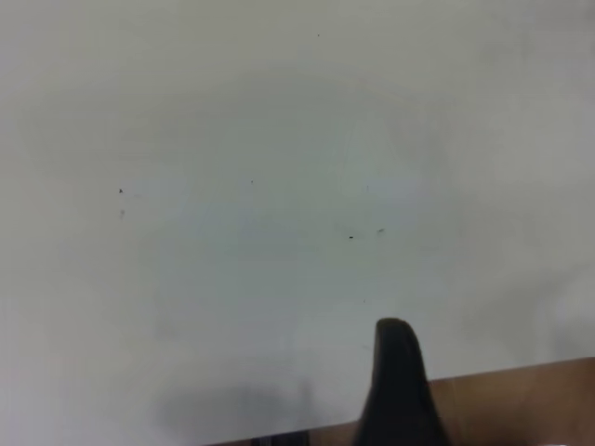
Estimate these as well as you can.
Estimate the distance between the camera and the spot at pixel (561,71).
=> 22.7 inches
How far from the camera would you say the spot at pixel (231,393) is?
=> 18.9 inches
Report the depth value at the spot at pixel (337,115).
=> 21.6 inches
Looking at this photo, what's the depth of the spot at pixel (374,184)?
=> 21.0 inches
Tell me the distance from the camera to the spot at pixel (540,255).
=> 20.8 inches
